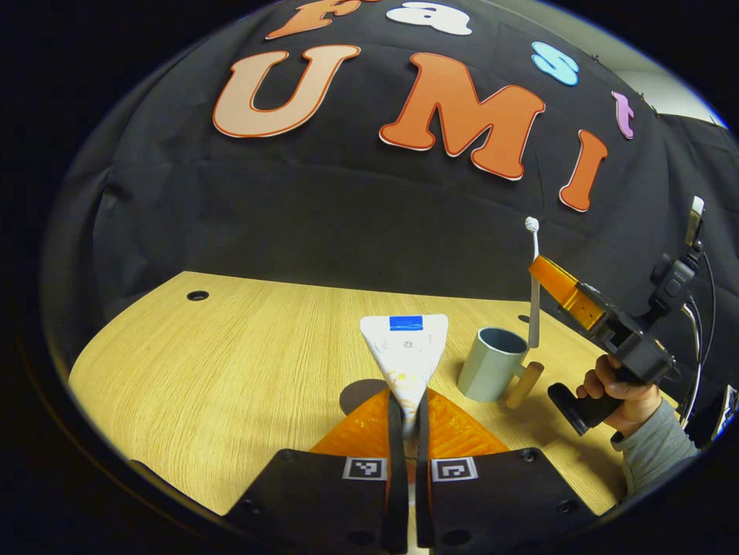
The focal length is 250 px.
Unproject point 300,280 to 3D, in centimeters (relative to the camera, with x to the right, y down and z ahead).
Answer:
(-17.8, 0.7, 61.6)

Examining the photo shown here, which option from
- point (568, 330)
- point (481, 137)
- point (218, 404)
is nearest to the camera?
point (218, 404)

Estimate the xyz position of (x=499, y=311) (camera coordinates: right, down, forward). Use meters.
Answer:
(0.373, 0.109, 0.631)

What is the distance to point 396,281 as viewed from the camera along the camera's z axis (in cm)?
64.2

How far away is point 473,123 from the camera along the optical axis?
1.373 feet

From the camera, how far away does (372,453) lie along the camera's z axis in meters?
0.071

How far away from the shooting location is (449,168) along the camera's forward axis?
0.485 m

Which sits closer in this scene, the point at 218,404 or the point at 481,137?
the point at 218,404

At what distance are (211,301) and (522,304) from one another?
35.21 inches

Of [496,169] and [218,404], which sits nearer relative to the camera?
[218,404]

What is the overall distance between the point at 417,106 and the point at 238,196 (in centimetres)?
44.7

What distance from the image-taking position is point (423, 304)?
61.8 cm

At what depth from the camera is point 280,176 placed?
1.534 feet

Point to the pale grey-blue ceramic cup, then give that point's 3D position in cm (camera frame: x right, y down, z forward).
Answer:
[491,364], at (15.9, 13.2, 28.0)

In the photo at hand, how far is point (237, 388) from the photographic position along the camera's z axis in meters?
0.268

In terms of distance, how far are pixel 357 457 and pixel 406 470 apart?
0.71 inches

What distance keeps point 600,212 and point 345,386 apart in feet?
2.993

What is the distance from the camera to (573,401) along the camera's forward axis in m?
0.159

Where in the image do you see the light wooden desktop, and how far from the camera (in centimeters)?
[223,385], 26.5 centimeters
